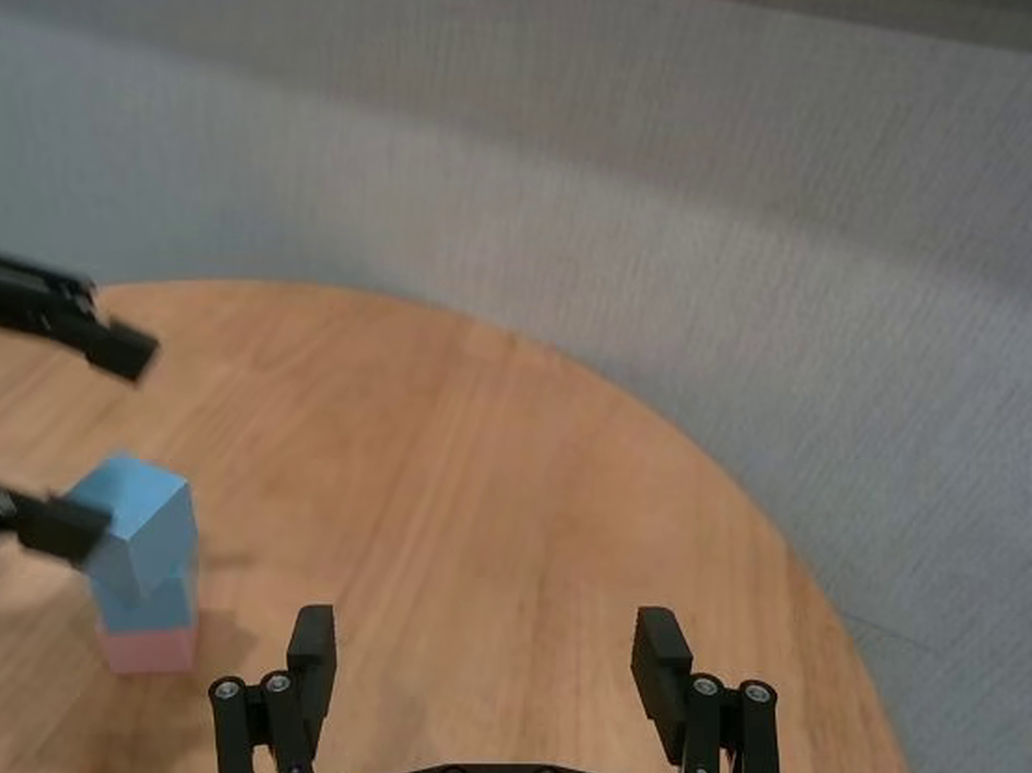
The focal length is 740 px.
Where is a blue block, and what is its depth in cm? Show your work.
Position in the image: (149, 541)
Opposite edges: (122, 456), (147, 593)
Apparent size = sqrt((147 - 122)^2 + (593 - 456)^2) = 139 px
Real size: about 4.6 cm
Depth = focal length * real size / apparent size = 740 * 4.6 / 139 = 24.5 cm
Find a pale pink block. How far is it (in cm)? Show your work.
Position in the image: (136, 651)
Opposite edges: (102, 649), (193, 651)
Apparent size = sqrt((193 - 102)^2 + (651 - 649)^2) = 91 px
Real size: about 3.2 cm
Depth = focal length * real size / apparent size = 740 * 3.2 / 91 = 26.0 cm
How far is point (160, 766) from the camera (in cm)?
25.6
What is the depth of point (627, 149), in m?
0.388
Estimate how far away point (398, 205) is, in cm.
48.0
